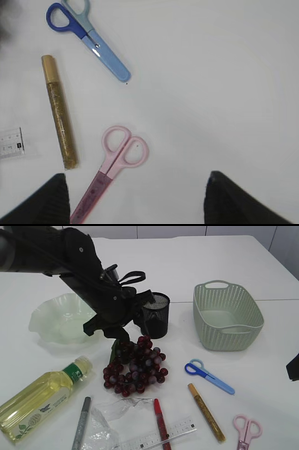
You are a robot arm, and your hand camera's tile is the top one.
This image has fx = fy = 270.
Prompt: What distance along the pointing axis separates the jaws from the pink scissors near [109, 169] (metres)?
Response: ~0.150 m

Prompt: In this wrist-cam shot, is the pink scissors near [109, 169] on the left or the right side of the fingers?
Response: Left

